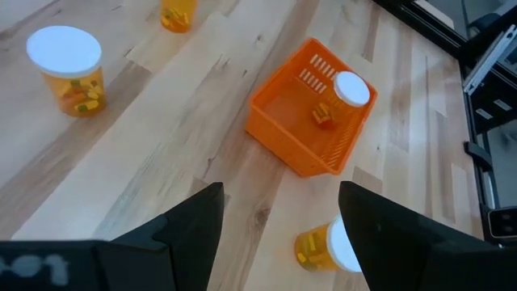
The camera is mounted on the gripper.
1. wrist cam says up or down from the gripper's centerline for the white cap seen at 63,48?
up
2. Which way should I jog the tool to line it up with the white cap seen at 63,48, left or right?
left
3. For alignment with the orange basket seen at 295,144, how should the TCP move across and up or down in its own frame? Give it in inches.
right 0.9, down 1.1
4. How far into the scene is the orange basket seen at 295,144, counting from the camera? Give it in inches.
9.9
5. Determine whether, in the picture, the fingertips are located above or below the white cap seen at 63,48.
below
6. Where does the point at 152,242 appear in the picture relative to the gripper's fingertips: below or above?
below
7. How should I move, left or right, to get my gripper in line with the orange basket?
right
